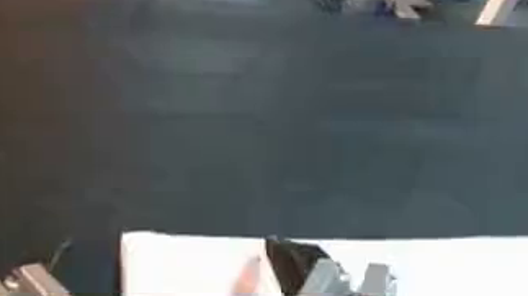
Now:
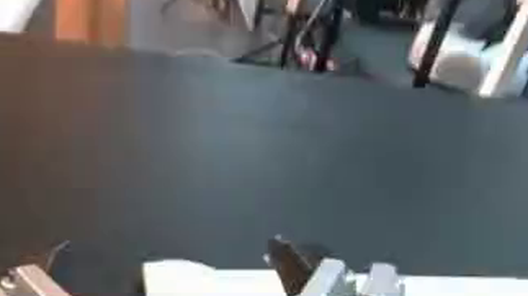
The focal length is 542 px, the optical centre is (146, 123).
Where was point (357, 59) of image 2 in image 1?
out of view
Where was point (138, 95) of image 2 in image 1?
[111, 86]
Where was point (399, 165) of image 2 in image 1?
[522, 197]
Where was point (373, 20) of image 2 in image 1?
out of view
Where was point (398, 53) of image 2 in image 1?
out of view
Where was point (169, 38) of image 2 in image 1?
out of view
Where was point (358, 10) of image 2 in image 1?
out of view
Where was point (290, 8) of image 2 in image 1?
out of view
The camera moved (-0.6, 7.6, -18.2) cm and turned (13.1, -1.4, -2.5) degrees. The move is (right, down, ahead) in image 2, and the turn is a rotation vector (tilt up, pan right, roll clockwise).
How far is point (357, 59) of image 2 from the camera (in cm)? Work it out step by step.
In image 1: out of view, so can't triangulate
Depth ~ 310.0 cm
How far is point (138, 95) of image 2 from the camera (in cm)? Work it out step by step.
In image 1: (111, 86)
Lens distortion: small
Corrected for the turn = (111, 86) rotated by (-13.1, 1.4, 2.5) degrees = (123, 209)
Parallax in y = 209 - 95 = 114 px
Pixels from centre = 209 - 123 = 86 px
Depth = (focal length * move down - pixels from centre * move ahead) / parallax = (542 * 7.6 - 86 * (-18.2)) / 114 = (4119.2 - (-1565.2)) / 114 = 5684.4 / 114 = 49.9 cm
